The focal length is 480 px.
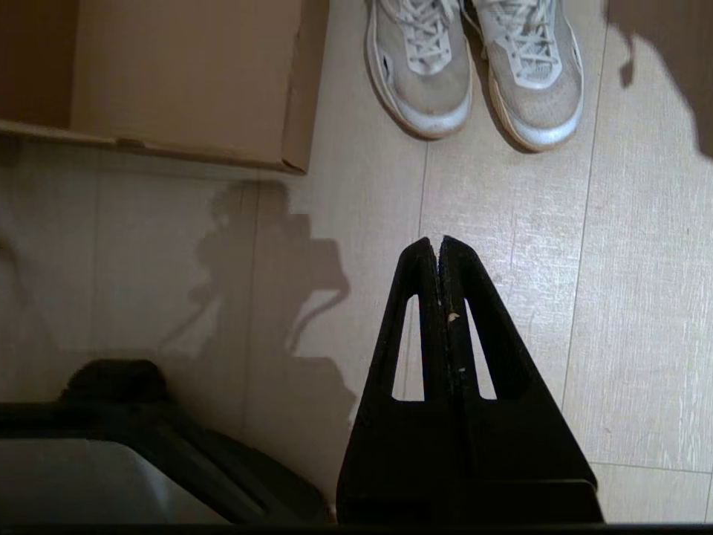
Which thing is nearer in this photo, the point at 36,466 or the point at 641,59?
the point at 36,466

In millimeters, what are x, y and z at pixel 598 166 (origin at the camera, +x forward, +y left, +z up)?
(565, -299, 126)

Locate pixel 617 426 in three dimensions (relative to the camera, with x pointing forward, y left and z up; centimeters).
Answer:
(58.8, -33.8, -20.5)

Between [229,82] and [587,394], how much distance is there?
1.967 feet

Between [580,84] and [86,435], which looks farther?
[580,84]

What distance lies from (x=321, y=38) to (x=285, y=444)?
0.514m

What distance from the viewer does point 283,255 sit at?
61.8cm

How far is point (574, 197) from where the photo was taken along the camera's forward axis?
1.876 feet

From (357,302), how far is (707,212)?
1.485 ft

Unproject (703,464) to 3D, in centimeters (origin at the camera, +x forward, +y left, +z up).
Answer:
(57.9, -45.2, -25.6)

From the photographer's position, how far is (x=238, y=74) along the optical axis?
0.601 m

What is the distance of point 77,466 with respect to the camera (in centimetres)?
38.6

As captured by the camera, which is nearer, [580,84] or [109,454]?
[109,454]

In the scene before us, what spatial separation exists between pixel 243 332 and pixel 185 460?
0.238 metres

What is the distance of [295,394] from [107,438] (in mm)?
276

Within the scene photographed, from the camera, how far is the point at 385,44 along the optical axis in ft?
1.776

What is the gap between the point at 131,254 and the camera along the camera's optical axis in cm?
63.8

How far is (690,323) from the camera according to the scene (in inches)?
22.42

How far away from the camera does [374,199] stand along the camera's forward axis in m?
0.600

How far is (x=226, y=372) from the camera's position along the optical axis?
638 mm

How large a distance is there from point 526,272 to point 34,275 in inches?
24.97
